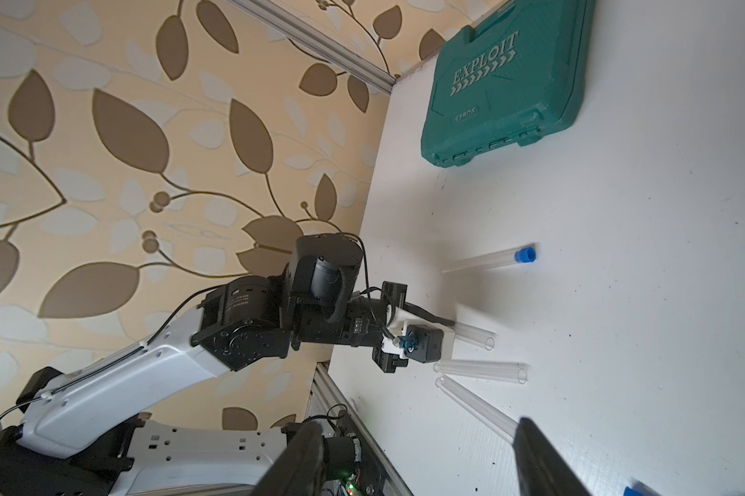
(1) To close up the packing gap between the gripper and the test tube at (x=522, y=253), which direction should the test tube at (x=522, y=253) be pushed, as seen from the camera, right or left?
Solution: left
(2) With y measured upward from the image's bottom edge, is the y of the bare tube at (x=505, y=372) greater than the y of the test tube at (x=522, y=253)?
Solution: no
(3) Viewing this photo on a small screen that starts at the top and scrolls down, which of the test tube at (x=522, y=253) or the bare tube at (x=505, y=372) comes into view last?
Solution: the bare tube
